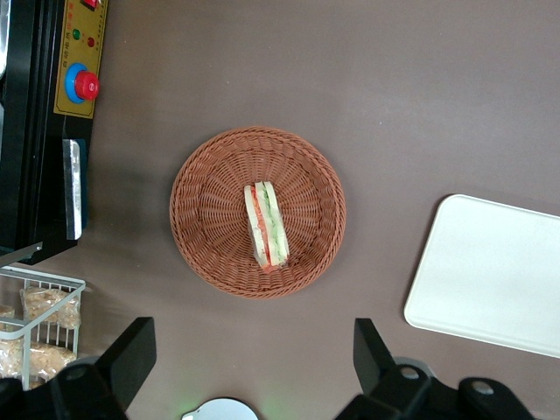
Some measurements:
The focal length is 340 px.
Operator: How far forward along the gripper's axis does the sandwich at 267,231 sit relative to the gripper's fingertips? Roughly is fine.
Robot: around 36 centimetres
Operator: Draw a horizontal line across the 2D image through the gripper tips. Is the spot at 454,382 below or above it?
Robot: below
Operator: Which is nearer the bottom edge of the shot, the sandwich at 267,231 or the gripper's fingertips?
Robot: the gripper's fingertips
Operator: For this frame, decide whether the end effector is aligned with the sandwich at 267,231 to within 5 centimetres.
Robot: yes
